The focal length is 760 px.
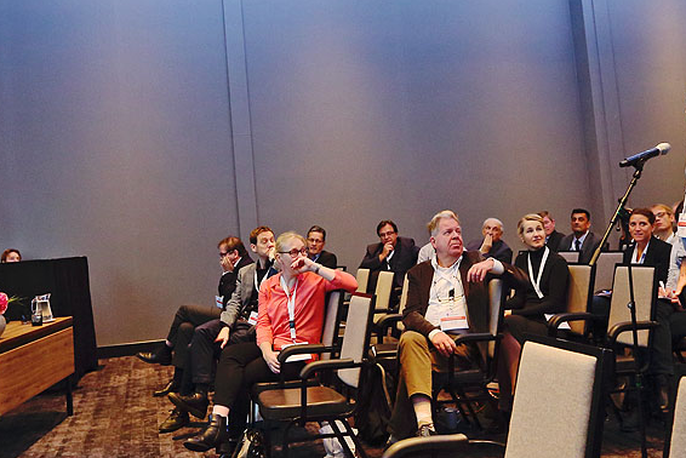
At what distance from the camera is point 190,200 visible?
770cm

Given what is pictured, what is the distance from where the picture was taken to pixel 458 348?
4044 millimetres

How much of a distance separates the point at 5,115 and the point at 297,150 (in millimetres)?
2923

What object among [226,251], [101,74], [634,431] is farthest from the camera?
[101,74]

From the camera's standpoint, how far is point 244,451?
11.9ft

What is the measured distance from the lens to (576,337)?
15.2 ft

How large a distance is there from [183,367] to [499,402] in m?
2.36

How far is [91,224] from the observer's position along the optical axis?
7483 millimetres

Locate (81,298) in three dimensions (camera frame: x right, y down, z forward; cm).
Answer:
(-233, 61, 668)

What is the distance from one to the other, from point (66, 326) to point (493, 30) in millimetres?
5581

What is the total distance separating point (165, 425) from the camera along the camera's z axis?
4.76 m

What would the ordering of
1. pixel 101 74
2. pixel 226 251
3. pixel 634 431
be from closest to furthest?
pixel 634 431 < pixel 226 251 < pixel 101 74

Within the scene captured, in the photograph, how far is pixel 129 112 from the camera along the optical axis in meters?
7.60

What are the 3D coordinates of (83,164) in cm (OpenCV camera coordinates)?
(-261, -65, 750)

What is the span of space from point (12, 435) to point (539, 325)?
3.40 meters

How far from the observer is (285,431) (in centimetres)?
331

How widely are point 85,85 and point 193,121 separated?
3.70 feet

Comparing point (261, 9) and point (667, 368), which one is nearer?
point (667, 368)

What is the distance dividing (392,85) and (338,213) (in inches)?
60.2

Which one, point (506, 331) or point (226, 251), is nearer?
point (506, 331)

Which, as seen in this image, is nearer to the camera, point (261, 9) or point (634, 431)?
point (634, 431)

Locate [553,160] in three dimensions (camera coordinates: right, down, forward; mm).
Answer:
(2330, -772, 8593)

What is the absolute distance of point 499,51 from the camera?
853 centimetres
